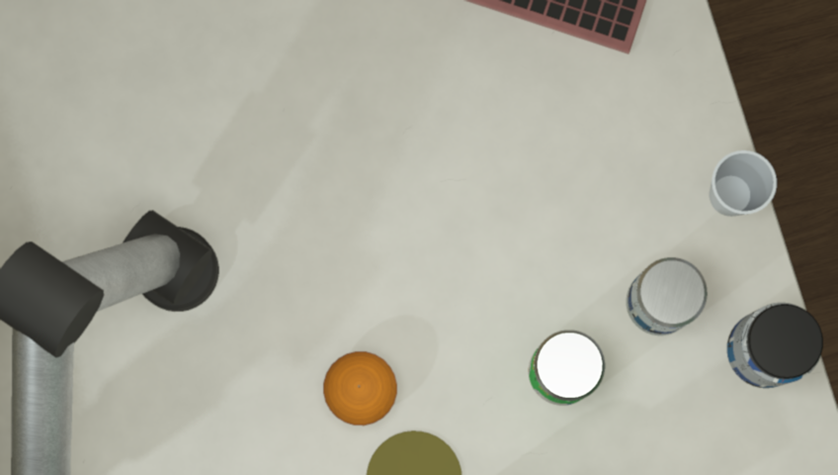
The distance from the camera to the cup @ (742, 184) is 2.08 m.
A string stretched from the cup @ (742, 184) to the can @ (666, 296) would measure 0.20 m.
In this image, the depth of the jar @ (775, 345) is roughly 1.93 m.
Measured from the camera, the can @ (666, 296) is 1.95 m away.
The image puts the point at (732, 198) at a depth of 2.07 m.
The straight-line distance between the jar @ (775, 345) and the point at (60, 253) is 0.78 m.
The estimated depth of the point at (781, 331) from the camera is 1.94 m.
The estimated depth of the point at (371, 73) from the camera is 2.10 m.
